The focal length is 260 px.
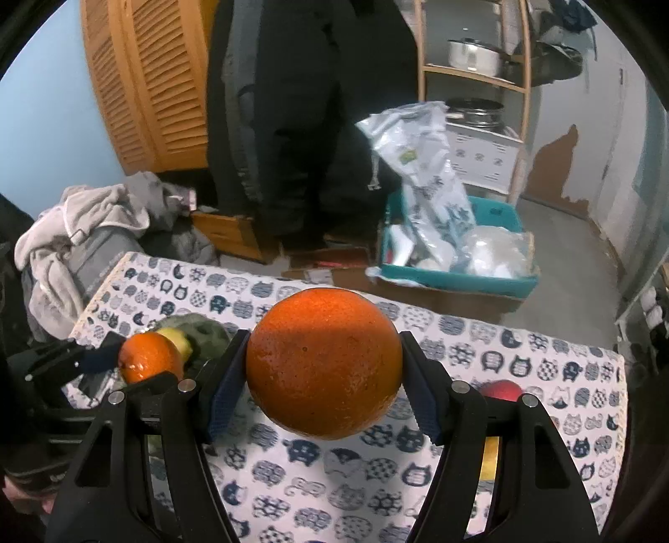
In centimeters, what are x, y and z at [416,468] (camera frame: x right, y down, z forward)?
(11.5, 24.4, 23.3)

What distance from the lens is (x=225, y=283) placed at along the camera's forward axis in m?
0.450

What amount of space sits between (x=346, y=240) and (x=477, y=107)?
62.7cm

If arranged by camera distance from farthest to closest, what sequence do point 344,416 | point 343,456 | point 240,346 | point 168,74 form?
point 168,74 → point 343,456 → point 240,346 → point 344,416

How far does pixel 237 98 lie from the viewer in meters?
0.446

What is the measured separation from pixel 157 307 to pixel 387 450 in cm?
49.0

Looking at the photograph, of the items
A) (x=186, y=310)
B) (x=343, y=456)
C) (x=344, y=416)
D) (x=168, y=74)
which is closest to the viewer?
(x=344, y=416)

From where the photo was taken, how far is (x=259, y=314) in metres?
0.413

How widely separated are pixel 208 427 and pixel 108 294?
645 mm

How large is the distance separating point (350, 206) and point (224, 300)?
0.375 m

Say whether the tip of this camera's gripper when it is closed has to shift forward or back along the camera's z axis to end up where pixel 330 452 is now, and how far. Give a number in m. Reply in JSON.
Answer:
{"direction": "forward", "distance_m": 0.118}

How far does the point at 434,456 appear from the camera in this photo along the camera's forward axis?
0.240 m

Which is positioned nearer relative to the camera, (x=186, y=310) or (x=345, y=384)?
(x=345, y=384)

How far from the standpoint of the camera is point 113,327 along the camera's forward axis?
420 mm

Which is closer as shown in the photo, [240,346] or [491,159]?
[240,346]

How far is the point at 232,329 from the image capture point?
0.404 metres

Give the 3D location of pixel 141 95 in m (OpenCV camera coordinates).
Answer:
(-0.632, -0.609, 0.571)

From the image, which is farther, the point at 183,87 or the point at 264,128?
the point at 183,87

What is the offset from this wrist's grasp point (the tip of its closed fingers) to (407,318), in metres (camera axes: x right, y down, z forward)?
(0.121, 0.032, 0.227)

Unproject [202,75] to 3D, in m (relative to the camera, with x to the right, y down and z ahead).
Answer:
(-0.322, -0.521, 0.487)

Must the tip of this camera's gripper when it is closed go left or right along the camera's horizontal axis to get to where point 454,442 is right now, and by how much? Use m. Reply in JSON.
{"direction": "right", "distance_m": 0.033}

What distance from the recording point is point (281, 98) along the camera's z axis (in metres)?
0.415

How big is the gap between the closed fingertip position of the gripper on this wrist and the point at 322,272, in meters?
0.628

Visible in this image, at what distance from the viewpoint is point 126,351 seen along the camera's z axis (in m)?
0.126

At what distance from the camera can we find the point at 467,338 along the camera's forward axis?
323 mm

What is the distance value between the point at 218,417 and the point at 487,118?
2.775ft

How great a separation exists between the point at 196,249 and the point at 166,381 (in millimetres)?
945
